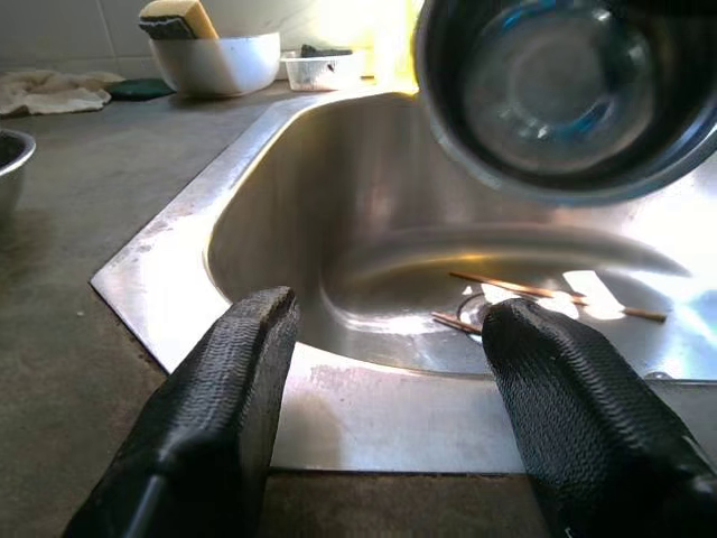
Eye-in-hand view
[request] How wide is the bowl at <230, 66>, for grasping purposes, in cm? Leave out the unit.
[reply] 5.1
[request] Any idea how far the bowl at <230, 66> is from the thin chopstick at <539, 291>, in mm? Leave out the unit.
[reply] 391
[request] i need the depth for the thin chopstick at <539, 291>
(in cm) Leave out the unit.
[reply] 49.2
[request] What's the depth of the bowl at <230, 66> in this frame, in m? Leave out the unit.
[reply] 0.435
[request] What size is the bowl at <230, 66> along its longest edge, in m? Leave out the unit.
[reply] 0.115
